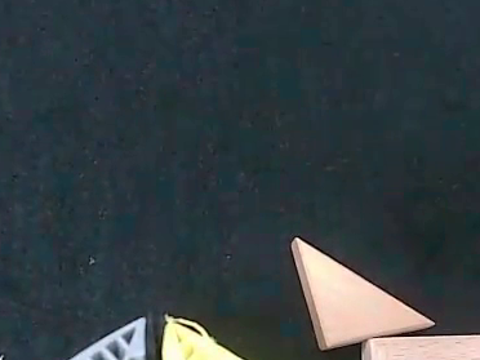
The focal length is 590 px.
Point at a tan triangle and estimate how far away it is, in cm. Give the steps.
Pixel: (350, 311)
Opposite edges: (321, 348), (364, 279)
Size in pixels = sqrt((364 - 321)^2 + (348 - 279)^2) = 81 px
Physical size: about 2.4 cm
Distance from the camera = focal length * physical size / size in pixels = 590 * 2.4 / 81 = 17.5 cm
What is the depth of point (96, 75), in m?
0.204
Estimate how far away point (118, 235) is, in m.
0.184
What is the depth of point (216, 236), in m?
0.186
